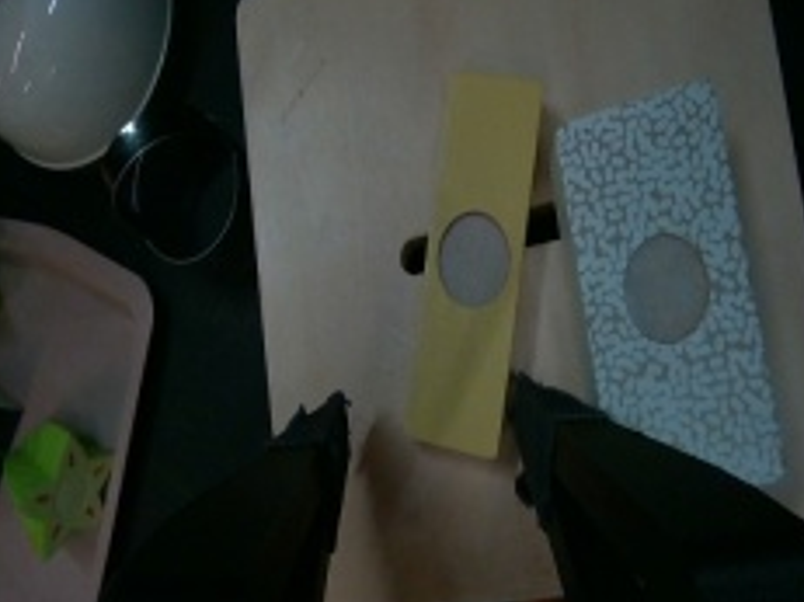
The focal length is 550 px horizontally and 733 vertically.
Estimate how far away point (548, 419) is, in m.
0.12
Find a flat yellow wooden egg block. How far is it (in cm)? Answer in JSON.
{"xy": [471, 266], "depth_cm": 14.5}
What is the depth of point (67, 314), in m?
0.31
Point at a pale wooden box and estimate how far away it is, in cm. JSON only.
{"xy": [335, 255], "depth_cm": 16.2}
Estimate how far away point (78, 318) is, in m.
0.30
